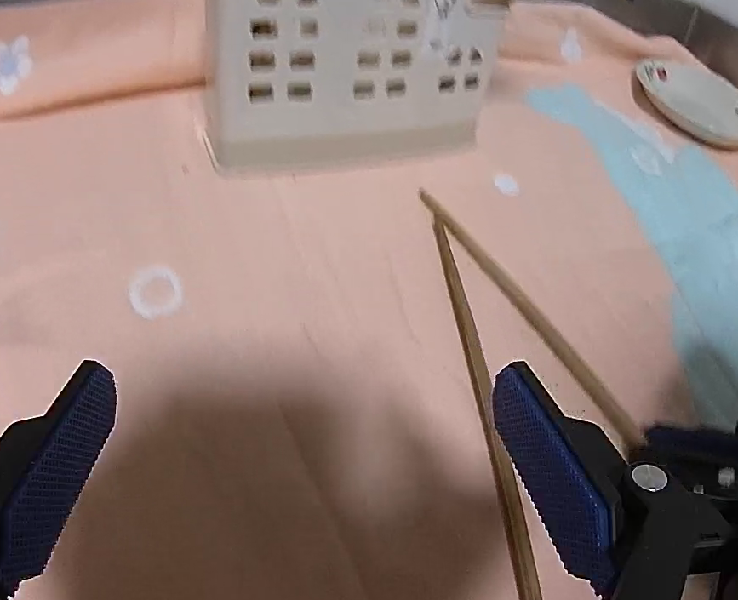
Need depth of the small white plate seen at 700,101 from the camera. I need it in m.
~0.525 metres.

how far apart pixel 282,185 and the small white plate seen at 700,101
I need it in m.
~0.546 metres.

Seen from the camera, which is farther off, pixel 399,393 or pixel 571,265?
Pixel 571,265.

Of pixel 243,542 and pixel 282,185, which is a longer way from the camera?
Pixel 282,185.

Give me the depth of pixel 348,291. I need it in m.
~0.252 metres.

Please report the distance between the lens and pixel 274,333. I need it in m.
~0.227 metres.

